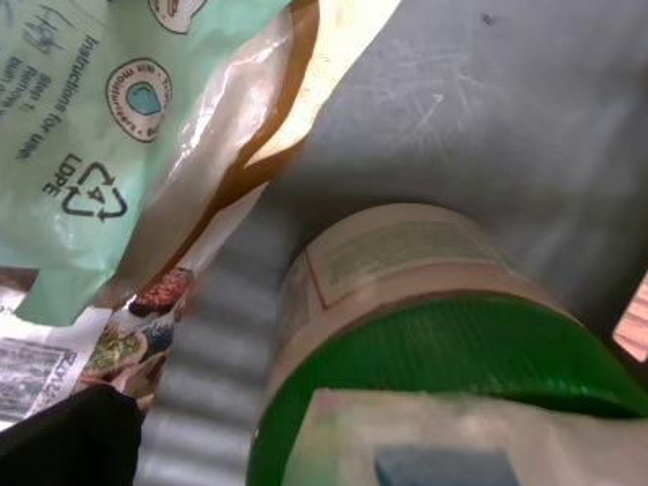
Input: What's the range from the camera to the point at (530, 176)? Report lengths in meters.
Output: The point at (530, 176) sits about 0.133 metres away.
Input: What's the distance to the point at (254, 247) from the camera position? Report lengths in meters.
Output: 0.141 metres from the camera.
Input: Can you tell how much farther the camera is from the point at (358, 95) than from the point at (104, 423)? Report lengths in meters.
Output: It's 0.032 metres farther away.
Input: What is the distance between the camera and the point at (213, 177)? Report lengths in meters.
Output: 0.122 metres from the camera.
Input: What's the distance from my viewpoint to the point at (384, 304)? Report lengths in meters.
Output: Somewhere near 0.088 metres.
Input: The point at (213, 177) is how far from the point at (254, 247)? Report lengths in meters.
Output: Estimated: 0.026 metres.
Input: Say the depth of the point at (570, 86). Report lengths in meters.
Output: Estimated at 0.126 metres.
